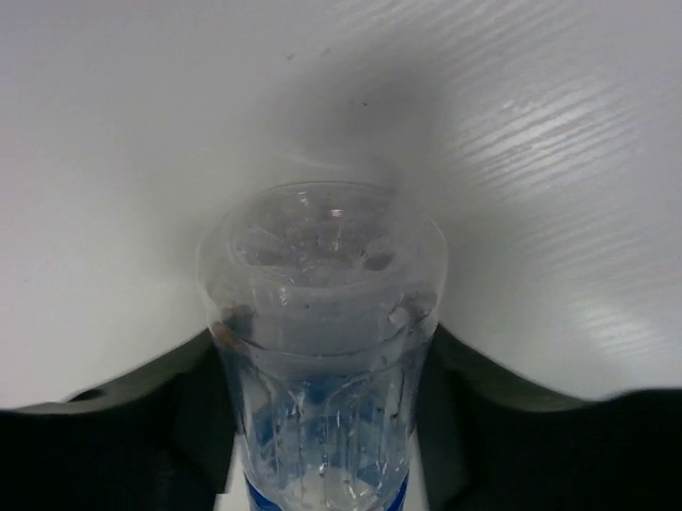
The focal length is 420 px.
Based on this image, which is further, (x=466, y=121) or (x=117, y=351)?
(x=117, y=351)

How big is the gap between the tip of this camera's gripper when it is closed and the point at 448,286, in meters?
0.044

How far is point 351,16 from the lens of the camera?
0.109 m

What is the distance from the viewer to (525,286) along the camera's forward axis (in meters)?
0.151

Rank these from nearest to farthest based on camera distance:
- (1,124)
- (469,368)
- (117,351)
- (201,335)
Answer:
(469,368) → (201,335) → (1,124) → (117,351)

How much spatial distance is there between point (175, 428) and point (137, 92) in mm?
97

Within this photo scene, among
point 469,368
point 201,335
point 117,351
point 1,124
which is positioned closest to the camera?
point 469,368

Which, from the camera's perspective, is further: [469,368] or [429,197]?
[429,197]

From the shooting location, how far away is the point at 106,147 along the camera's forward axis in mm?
134

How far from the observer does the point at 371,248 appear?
0.452 ft

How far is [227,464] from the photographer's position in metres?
0.112

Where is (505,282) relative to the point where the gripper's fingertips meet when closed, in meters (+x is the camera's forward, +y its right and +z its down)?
(0.002, 0.064, -0.011)

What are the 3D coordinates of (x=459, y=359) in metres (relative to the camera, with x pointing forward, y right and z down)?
(0.093, 0.026, 0.022)

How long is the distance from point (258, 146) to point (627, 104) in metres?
0.107

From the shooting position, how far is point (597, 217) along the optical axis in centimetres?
13.5

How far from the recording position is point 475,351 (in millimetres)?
99

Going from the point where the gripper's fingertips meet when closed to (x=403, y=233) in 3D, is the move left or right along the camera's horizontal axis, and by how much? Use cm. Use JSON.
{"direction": "right", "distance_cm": 2.5}

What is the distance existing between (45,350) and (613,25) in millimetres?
244

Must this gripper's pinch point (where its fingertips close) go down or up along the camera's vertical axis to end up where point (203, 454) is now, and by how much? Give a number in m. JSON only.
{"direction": "down", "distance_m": 0.025}

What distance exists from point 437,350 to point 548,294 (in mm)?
76

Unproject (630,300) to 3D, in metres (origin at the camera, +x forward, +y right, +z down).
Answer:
(0.152, 0.105, 0.015)

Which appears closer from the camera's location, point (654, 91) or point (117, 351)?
point (654, 91)

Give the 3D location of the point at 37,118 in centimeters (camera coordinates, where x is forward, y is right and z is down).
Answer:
(13.0, -9.5, -4.4)

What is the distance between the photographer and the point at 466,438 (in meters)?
0.072

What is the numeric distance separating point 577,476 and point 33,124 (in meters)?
0.164

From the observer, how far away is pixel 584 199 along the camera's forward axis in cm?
13.2

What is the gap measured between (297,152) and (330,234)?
0.091ft
